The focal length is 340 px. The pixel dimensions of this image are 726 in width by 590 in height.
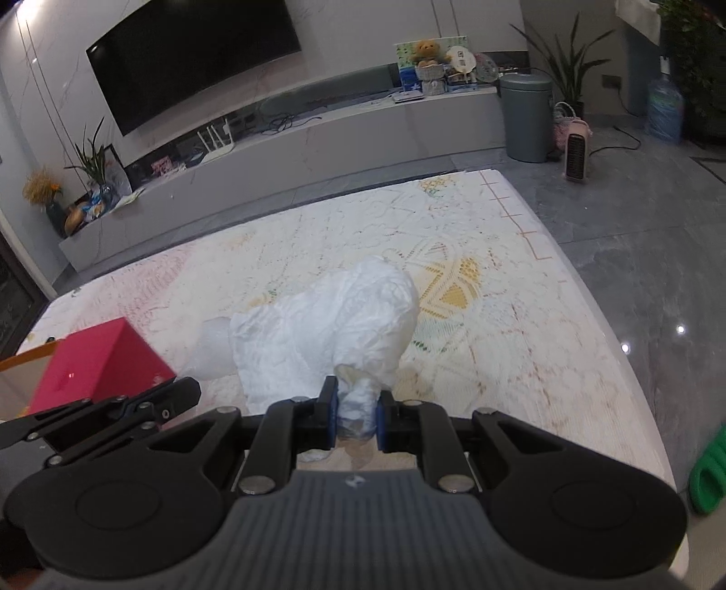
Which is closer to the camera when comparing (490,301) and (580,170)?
(490,301)

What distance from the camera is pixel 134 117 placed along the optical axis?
141.4 cm

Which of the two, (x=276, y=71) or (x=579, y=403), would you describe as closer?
(x=579, y=403)

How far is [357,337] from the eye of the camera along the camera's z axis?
0.129m

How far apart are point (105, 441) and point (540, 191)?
137.4cm

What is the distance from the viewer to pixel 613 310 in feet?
2.240

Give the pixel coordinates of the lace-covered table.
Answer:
[498,318]

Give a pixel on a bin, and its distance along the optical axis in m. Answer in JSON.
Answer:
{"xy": [526, 117], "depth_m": 1.149}

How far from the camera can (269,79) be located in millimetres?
1440

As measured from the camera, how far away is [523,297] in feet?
0.943

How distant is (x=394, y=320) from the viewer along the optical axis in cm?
13.1

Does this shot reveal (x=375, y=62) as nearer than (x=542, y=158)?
No

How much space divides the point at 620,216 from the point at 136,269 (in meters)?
1.425

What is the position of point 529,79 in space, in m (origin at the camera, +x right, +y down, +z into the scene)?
(0.710, -0.946, 1.052)

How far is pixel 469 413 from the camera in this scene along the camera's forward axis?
0.746 feet

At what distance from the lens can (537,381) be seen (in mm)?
228

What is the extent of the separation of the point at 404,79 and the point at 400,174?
0.551 metres

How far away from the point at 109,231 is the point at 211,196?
0.863 meters

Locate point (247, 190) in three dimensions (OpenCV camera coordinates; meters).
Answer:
(-0.580, -0.606, 1.643)
